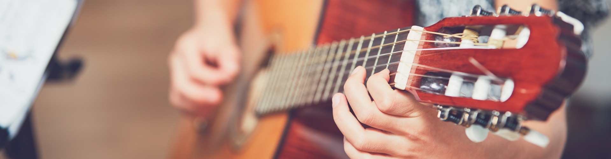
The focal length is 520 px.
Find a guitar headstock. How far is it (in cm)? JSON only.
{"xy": [495, 65], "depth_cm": 41.3}
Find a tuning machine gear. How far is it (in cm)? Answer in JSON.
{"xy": [490, 124], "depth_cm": 41.5}
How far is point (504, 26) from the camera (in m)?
0.41
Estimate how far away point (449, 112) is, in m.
0.42
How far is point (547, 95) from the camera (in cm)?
38.6
